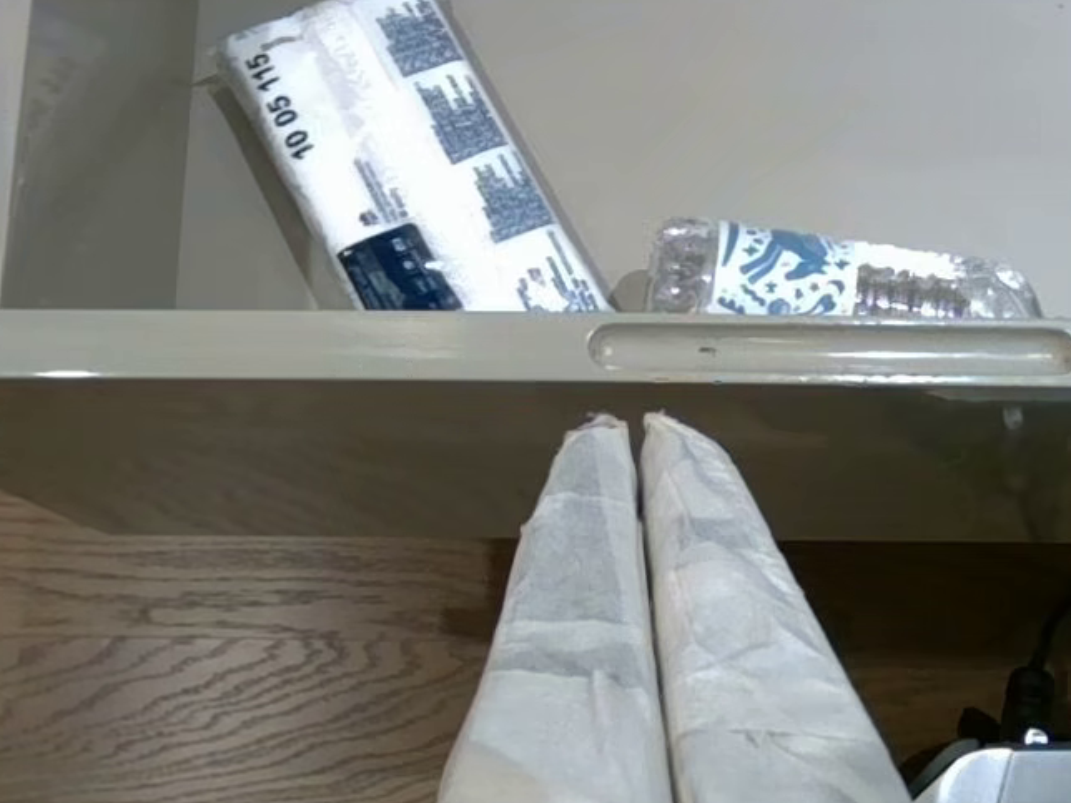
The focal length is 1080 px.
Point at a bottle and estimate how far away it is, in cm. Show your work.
Location: (730, 268)
Endpoints: (650, 265), (1022, 276)
Apparent size = sqrt((1022 - 650)^2 + (276 - 265)^2) = 372 px
Physical size: about 15.3 cm
Distance = focal length * physical size / apparent size = 1080 * 15.3 / 372 = 44.4 cm
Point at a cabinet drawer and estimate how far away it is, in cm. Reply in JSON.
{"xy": [835, 65], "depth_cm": 51.5}
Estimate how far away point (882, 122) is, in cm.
51.0
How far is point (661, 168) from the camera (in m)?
0.502
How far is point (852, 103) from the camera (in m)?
0.511
